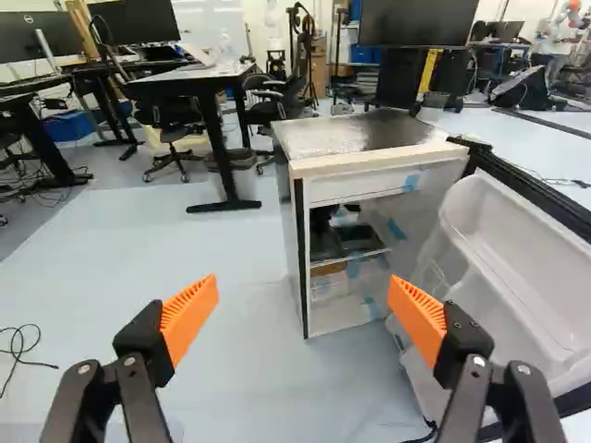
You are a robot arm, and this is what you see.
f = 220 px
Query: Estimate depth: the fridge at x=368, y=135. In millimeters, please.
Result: The fridge at x=368, y=135 sits about 601 millimeters away.
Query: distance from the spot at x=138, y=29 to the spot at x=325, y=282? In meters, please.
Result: Around 2.236 meters, point to point.
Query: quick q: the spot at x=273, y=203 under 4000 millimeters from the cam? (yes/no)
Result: Yes.
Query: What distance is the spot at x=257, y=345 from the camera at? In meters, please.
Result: I'd estimate 0.917 meters.
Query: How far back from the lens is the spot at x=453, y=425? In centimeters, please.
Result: The depth is 7.9 centimeters.
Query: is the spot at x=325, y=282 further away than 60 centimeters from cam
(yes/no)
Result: Yes.
